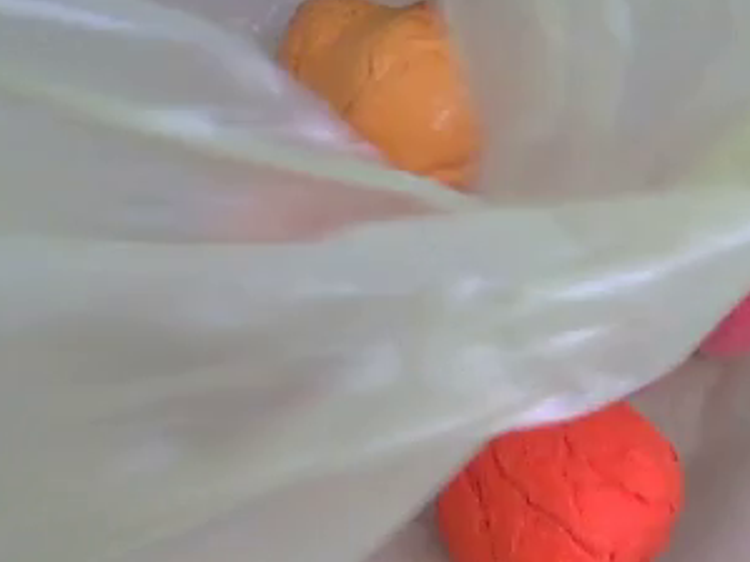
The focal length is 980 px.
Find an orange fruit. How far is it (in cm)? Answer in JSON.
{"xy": [387, 81], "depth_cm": 25.2}
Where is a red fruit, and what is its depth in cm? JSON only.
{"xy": [565, 520], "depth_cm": 22.2}
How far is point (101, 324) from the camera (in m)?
0.24
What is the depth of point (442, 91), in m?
0.25
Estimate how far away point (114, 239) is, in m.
0.26
